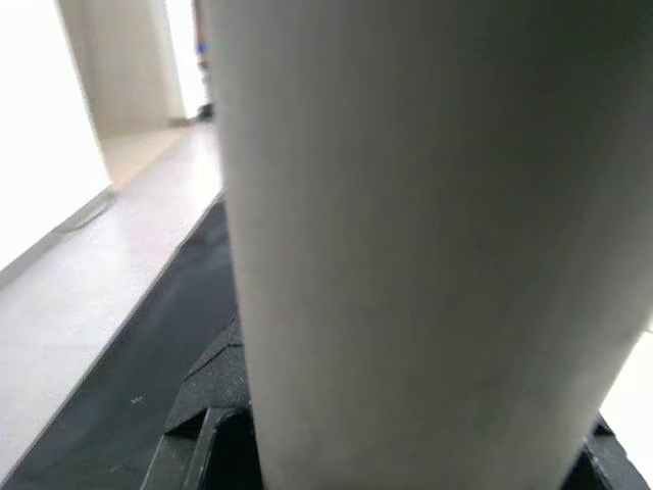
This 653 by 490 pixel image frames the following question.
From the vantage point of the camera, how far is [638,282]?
0.045 metres

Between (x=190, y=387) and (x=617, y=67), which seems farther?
(x=190, y=387)

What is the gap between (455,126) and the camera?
1.54 inches

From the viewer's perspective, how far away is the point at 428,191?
4.1 centimetres

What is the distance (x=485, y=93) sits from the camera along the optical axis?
0.038m

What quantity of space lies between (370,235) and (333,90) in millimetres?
15

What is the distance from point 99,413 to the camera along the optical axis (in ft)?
0.661

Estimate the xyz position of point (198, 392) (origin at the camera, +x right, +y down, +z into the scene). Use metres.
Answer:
(-0.019, 0.024, 0.062)

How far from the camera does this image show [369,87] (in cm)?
4.0

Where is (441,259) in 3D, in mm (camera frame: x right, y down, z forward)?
(12, 3, 43)

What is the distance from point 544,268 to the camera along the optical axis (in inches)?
1.67

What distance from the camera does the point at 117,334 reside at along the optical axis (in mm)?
247

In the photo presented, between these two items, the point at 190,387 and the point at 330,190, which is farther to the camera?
the point at 190,387

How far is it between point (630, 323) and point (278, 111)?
0.046 metres

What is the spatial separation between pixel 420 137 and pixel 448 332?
0.071 ft

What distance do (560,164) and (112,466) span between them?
0.213 metres

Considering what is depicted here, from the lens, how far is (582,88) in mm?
37

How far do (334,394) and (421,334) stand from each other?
0.013 meters

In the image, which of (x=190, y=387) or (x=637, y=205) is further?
(x=190, y=387)

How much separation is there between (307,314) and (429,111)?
26mm

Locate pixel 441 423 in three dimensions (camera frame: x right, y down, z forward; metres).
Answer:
(0.014, 0.023, 0.049)
